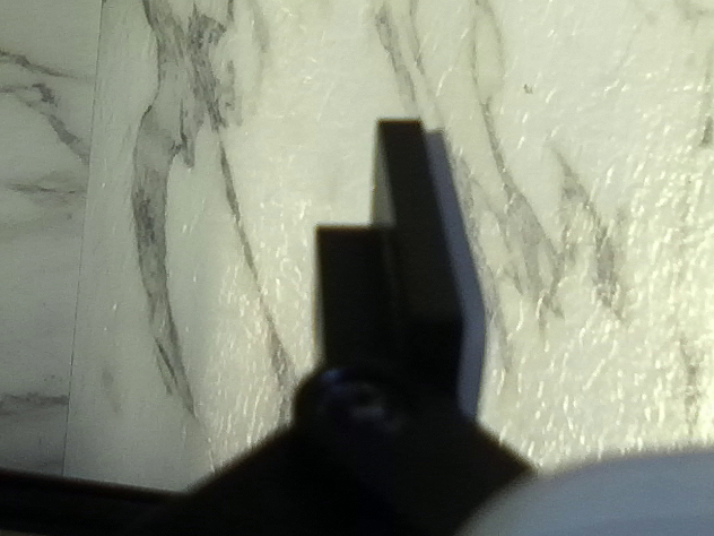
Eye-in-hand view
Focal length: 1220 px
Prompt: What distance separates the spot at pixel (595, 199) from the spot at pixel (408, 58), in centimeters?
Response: Straight line: 10.7 cm.

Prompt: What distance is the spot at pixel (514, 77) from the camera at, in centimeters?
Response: About 55.3 cm from the camera.

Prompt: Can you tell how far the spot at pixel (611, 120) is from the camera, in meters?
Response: Around 0.556 m.

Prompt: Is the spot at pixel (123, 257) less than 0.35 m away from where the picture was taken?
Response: Nope

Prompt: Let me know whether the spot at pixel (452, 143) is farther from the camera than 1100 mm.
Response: Nope

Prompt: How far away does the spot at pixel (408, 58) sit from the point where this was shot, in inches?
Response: Maybe 21.8 in.

